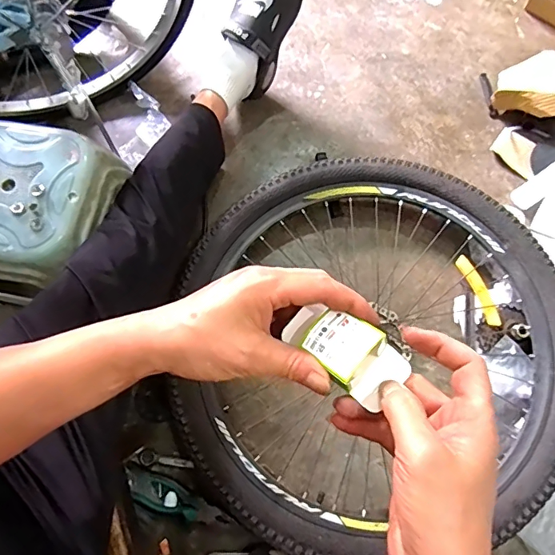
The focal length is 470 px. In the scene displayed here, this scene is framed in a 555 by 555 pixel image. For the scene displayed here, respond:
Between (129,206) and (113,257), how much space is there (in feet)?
0.353

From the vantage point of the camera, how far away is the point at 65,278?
583 millimetres

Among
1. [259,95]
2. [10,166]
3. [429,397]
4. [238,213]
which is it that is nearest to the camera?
[429,397]

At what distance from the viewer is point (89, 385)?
0.315 m

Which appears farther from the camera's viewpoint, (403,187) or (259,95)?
(259,95)

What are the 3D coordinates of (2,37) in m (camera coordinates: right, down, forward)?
(-0.401, -0.350, 0.681)

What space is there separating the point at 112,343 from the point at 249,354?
3.55 inches

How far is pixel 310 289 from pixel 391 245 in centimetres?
58.0

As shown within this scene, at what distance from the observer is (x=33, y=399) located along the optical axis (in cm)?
30.8

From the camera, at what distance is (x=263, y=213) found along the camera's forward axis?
2.698 ft

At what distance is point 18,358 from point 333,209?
66.0 cm

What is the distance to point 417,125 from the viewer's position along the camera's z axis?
3.132ft

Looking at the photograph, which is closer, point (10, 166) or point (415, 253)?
point (10, 166)

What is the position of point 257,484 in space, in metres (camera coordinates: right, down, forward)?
(-0.030, 0.309, 0.700)

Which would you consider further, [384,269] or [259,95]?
[259,95]

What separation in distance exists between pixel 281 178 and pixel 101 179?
0.300 metres

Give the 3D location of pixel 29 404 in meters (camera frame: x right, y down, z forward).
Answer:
(-0.163, 0.083, 0.309)

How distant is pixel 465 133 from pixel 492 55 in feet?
0.687

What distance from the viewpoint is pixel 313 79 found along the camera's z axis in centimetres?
99.1

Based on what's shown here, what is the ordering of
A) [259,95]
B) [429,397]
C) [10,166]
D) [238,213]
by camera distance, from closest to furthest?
[429,397]
[10,166]
[238,213]
[259,95]

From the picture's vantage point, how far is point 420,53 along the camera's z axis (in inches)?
39.67

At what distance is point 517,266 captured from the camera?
0.782 m

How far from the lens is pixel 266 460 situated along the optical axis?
777 millimetres
